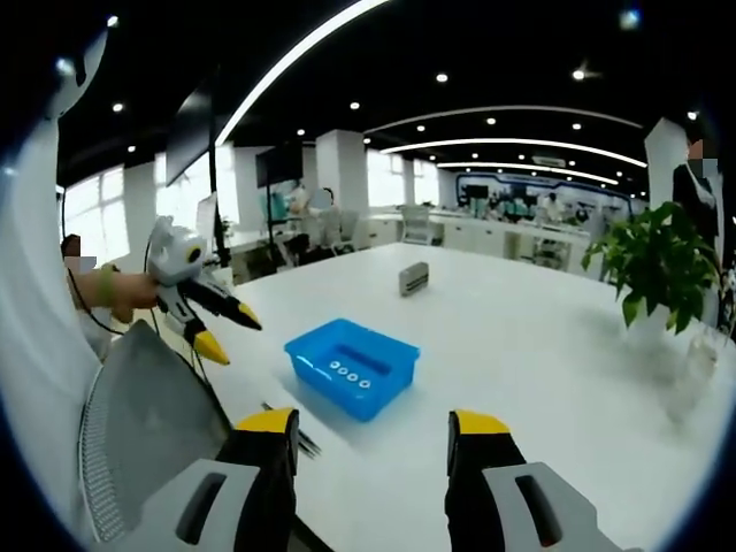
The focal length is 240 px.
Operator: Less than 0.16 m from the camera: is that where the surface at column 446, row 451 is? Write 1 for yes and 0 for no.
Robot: 0
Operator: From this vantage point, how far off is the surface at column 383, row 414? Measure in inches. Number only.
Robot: 11.0
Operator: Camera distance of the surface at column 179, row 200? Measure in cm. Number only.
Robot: 283.8
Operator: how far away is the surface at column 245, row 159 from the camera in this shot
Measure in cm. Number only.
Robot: 346.1
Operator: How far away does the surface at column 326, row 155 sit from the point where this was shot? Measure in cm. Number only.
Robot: 373.8
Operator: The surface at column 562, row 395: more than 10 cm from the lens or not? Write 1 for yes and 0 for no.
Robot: 1
